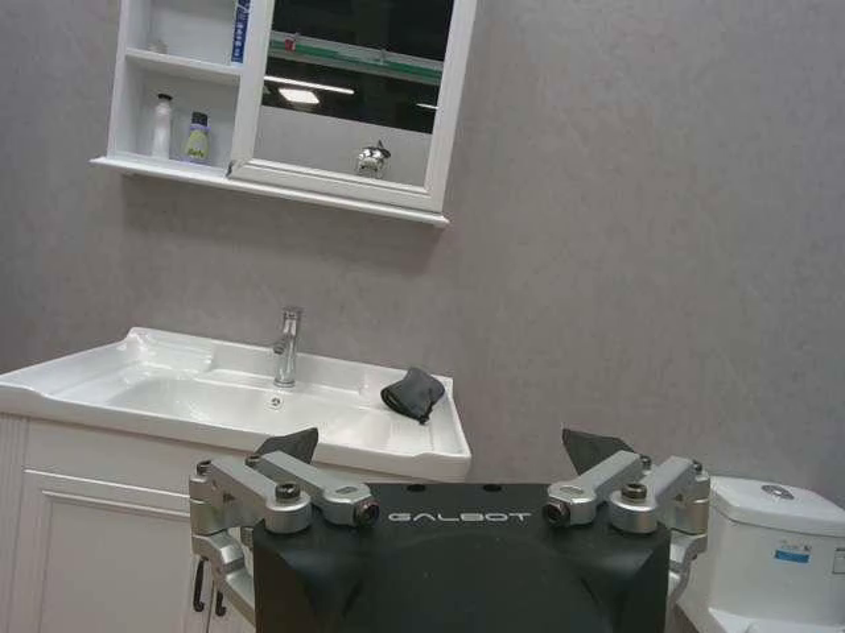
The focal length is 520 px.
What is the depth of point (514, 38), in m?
1.104
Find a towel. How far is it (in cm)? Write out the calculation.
Pixel: (415, 392)
Edges: (395, 382), (433, 405)
Span in the image = √((433 − 395)² + (405 − 382)²) = 44 px
True span ≈ 9.5 cm
Distance = focal length × true span ÷ span in the image = 520 × 9.5 ÷ 44 = 112.3 cm
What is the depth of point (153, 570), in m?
0.816
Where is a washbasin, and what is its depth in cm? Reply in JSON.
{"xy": [159, 383], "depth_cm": 109.7}
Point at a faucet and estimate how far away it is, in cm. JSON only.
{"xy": [288, 344], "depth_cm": 112.6}
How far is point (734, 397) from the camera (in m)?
1.184
